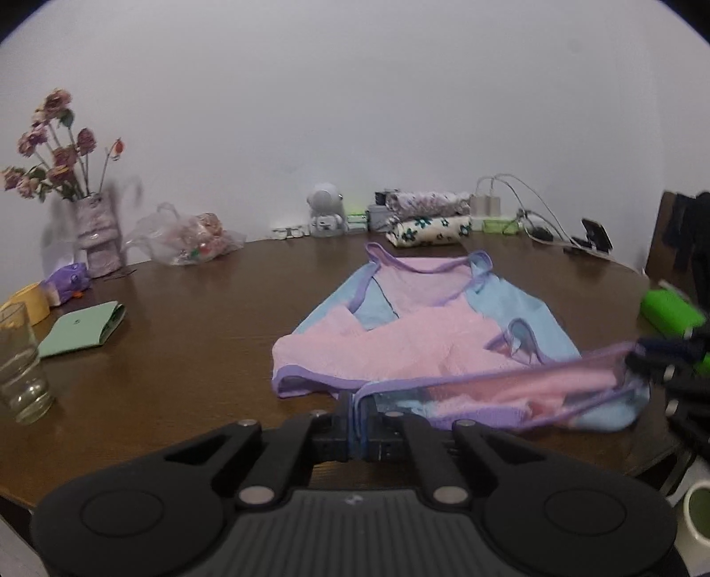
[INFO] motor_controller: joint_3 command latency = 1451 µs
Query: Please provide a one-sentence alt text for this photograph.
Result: A pink and blue garment with purple trim lies on a brown table in front of a black robotic gripper.
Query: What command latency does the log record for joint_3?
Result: 1451 µs
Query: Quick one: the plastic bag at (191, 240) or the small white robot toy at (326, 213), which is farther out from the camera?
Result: The small white robot toy
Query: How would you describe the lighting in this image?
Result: Rather dim and muted
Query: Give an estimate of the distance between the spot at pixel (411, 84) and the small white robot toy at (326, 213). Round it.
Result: 42 centimetres
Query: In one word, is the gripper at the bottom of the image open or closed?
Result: Closed
